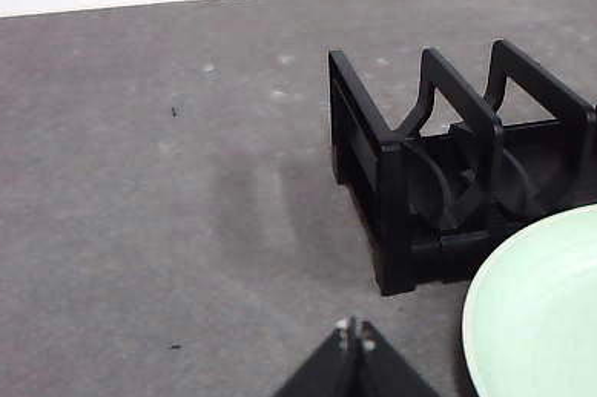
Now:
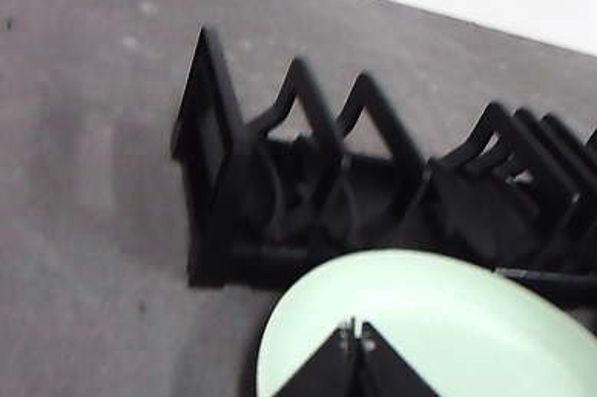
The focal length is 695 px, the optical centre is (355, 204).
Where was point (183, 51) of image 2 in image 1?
[324, 85]
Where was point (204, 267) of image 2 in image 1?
[390, 273]
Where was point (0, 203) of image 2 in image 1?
[199, 263]
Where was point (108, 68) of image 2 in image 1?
[263, 121]
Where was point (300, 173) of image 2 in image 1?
[462, 161]
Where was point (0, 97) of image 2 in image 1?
[180, 174]
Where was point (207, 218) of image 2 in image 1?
[379, 224]
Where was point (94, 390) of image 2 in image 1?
out of view
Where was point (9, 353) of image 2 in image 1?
[235, 392]
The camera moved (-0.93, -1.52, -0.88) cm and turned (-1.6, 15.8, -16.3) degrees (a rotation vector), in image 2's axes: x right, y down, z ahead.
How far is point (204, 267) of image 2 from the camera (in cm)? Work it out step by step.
Match in image 1: (390, 273)
Lens distortion: small
Without the rotation = (390, 273) rotated by (1.6, -15.8, 16.3) degrees = (180, 235)
Shift in y = 235 - 267 = -32 px
Pixels from centre = 235 - 204 = 31 px
Depth = (focal length * move down - pixels from centre * move ahead) / shift = (695 * (-1.52) - 31 * (-0.88)) / (-32) = (-1056.4 - (-27.28)) / (-32) = -1029.12 / (-32) = 32.2 cm
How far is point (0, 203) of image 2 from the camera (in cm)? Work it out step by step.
Match in image 1: (199, 263)
Lens distortion: small
Without the rotation = (199, 263) rotated by (1.6, -15.8, 16.3) degrees = (-28, 169)
Shift in y = 169 - 203 = -34 px
Pixels from centre = 169 - 204 = -35 px
Depth = (focal length * move down - pixels from centre * move ahead) / shift = (695 * (-1.52) - (-35) * (-0.88)) / (-34) = (-1056.4 - 30.8) / (-34) = -1087.2 / (-34) = 32.0 cm
